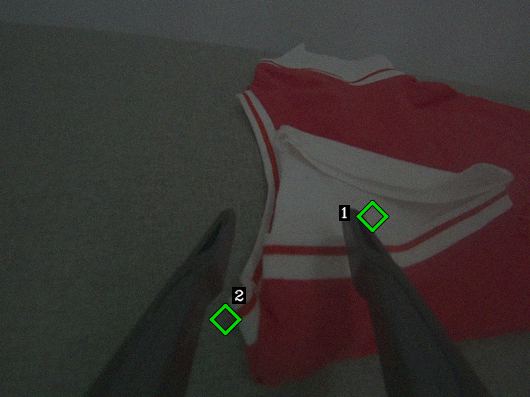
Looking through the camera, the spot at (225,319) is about 112 mm away.
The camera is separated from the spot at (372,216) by 147 mm.
